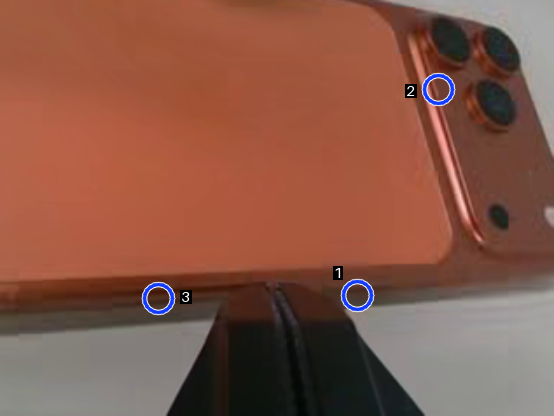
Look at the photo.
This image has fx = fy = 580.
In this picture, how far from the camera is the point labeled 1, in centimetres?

13.0 centimetres

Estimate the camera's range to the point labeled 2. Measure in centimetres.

16.1 centimetres

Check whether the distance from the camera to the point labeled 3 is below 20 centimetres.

Yes

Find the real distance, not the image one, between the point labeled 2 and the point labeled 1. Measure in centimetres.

6.5 centimetres

